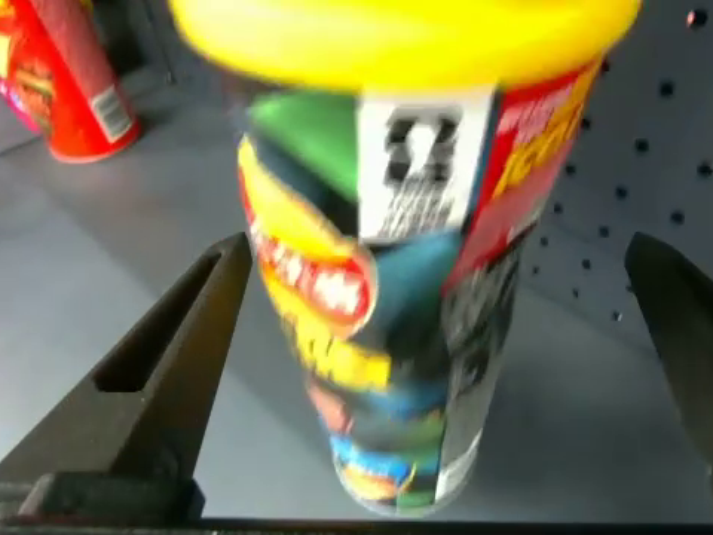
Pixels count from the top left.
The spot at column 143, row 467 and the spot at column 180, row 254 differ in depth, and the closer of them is the spot at column 143, row 467.
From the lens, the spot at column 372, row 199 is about 6.9 centimeters away.
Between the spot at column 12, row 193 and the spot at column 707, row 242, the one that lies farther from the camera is the spot at column 12, row 193.
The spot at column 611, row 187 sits 22.5 centimeters from the camera.
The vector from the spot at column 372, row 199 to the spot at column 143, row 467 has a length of 5.3 centimeters.
